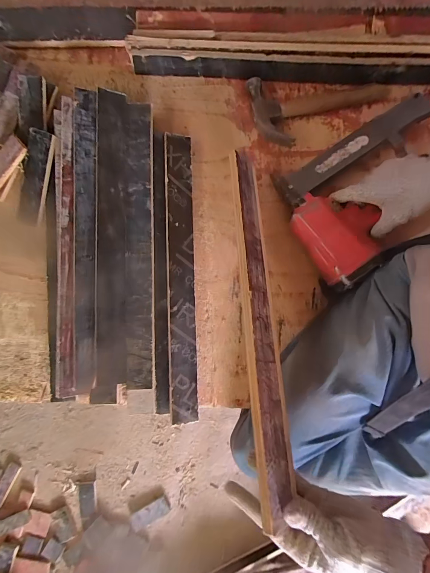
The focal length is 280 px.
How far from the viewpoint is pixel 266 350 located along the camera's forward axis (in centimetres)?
37.1

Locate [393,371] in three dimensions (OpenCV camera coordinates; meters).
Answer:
(0.249, 0.119, 0.396)

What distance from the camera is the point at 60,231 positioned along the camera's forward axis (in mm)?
468

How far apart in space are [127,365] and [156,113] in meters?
0.458

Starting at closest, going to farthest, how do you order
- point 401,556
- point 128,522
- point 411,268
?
point 401,556
point 411,268
point 128,522

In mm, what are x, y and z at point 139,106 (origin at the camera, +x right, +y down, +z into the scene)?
(-136, -326, 513)

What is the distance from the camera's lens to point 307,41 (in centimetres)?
51.3

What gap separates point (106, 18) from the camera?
21.69 inches

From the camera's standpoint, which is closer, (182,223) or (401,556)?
(401,556)

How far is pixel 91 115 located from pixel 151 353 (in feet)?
1.379

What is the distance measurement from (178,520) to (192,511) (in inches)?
3.16

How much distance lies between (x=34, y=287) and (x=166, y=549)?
1.179 m

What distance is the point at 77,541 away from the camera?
1103mm

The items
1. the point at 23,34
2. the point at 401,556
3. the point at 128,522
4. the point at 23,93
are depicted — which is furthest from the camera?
the point at 128,522

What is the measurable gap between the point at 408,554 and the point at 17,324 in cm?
64.0

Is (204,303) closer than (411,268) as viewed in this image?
No

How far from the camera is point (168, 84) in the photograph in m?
0.548

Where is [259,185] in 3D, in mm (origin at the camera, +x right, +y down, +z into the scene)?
(85, -190, 533)

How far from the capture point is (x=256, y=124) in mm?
538

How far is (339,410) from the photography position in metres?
0.423

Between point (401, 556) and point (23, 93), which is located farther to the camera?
point (23, 93)

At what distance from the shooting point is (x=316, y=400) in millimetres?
422

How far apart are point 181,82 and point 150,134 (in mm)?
131
